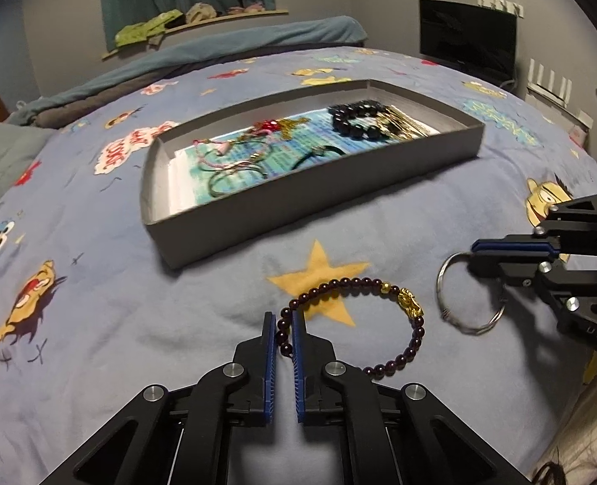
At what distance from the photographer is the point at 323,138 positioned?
0.240 m

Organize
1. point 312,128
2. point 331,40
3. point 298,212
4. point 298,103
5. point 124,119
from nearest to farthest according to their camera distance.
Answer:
point 298,212, point 312,128, point 298,103, point 124,119, point 331,40

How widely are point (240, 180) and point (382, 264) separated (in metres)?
0.129

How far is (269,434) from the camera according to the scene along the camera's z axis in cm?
8.6

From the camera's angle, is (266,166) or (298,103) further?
(298,103)

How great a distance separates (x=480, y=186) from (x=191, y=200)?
23.3 cm

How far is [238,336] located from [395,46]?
229.3 cm

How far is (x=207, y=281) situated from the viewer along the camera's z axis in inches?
5.26

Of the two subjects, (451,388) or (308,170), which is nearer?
(451,388)

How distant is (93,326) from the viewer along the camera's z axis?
11.1 centimetres

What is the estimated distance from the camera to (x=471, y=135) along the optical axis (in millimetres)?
178

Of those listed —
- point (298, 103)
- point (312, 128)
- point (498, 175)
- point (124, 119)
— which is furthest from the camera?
point (124, 119)

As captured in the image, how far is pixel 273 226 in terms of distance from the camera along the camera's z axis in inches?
5.98

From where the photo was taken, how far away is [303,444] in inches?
3.28

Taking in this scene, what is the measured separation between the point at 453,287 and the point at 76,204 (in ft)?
1.222

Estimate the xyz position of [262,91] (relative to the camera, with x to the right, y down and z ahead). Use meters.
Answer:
(-0.062, -0.278, 0.414)

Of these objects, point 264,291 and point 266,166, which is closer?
point 264,291

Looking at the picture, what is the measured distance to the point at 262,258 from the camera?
0.459 feet

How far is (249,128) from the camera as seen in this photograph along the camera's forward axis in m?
0.281

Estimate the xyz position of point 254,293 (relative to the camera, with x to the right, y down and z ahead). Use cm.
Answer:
(-2.2, 2.6, 12.7)

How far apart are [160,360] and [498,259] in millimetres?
185

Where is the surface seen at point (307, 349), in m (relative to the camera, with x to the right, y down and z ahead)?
(0.004, 0.039, 0.089)

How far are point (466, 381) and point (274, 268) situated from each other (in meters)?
0.119
